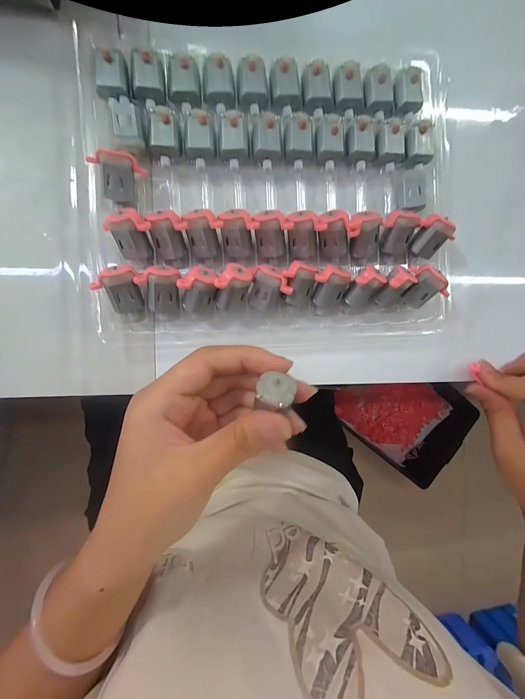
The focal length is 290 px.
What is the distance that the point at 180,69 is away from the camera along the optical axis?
0.184 metres

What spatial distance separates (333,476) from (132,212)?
358 mm

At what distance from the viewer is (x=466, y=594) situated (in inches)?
34.79

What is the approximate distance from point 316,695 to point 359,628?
0.134 feet

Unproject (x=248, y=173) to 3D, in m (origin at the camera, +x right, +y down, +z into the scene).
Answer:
(-0.010, -0.124, 0.202)

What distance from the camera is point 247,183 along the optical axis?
20.5 cm

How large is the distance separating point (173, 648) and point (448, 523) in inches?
42.42

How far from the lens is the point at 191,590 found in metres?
0.212

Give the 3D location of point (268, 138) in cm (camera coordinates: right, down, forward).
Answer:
(0.4, -14.2, 19.2)

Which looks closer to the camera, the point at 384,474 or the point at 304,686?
the point at 304,686

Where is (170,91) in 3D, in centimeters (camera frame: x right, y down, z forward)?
(-5.9, -16.7, 18.6)

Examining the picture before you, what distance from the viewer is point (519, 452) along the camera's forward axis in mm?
204

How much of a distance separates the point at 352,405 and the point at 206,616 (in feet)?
3.101

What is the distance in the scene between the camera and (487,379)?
0.719 feet

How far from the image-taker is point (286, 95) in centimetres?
19.3

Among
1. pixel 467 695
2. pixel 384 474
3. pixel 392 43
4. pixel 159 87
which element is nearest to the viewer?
pixel 467 695

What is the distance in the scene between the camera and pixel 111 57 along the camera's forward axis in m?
0.176

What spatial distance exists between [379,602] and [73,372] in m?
0.254

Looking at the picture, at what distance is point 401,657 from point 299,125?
1.074 ft

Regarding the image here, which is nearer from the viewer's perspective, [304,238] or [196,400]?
[196,400]

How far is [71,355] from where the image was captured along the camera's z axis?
0.640ft

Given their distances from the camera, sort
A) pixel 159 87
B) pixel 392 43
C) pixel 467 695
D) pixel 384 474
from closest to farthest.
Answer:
pixel 467 695 < pixel 159 87 < pixel 392 43 < pixel 384 474

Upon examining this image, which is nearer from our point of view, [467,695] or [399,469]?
[467,695]
